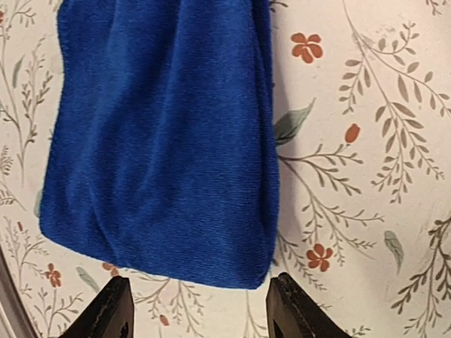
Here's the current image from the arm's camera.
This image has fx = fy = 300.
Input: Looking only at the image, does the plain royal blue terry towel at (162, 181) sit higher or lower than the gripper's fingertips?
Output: Higher.
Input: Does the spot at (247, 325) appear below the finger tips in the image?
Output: Yes.
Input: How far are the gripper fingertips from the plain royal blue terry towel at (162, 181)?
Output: 6.7 centimeters.
